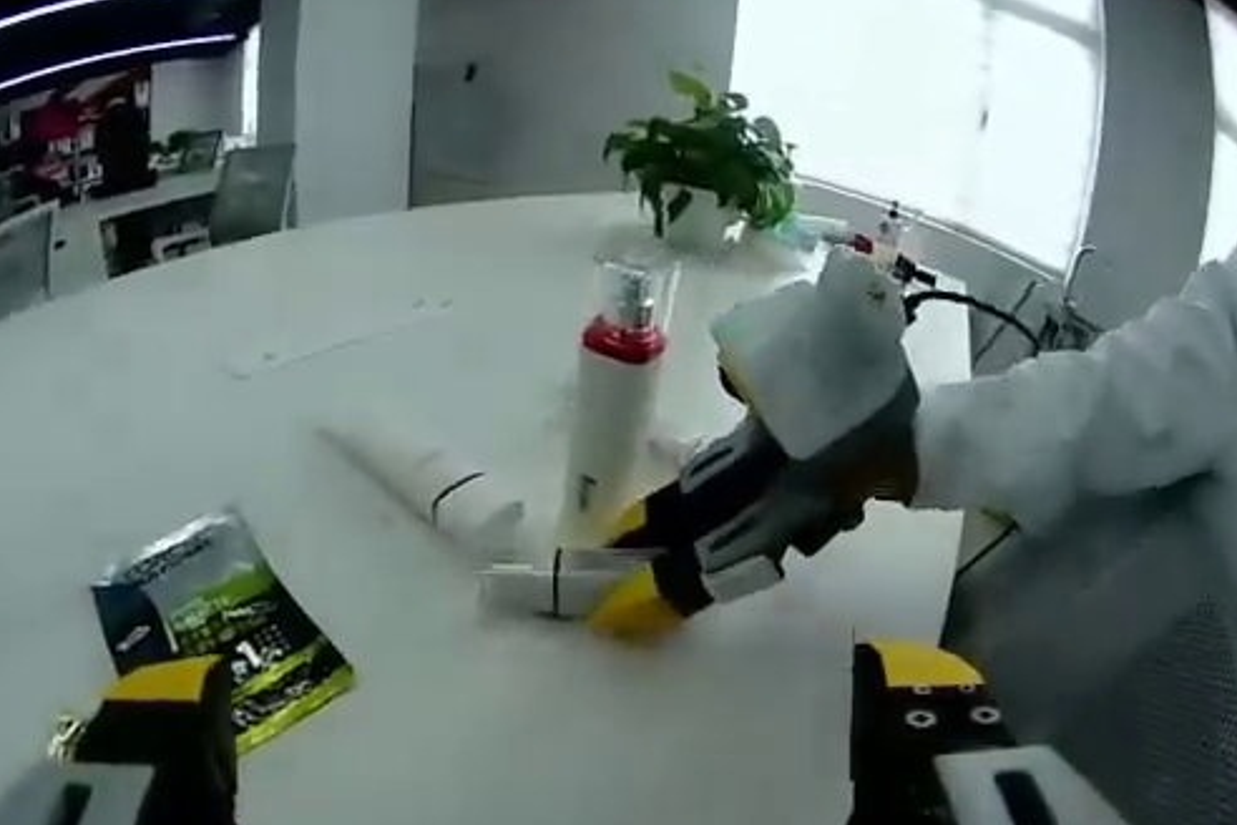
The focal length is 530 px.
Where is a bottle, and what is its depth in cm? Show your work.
Pixel: (624, 338)
Edge pixels: (577, 398), (654, 409)
Size in the image = sqrt((654 - 577)**2 + (409 - 398)**2) = 78 px
Actual size ~ 4.1 cm
Distance = focal length * actual size / size in the image = 530 * 4.1 / 78 = 27.9 cm
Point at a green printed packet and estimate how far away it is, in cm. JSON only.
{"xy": [194, 594], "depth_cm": 23.7}
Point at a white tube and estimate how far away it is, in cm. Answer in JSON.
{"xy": [441, 486], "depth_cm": 30.2}
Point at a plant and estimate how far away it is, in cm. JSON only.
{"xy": [725, 154], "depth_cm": 86.5}
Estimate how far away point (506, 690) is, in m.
0.222
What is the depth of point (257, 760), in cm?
17.0
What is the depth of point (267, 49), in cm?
218.9
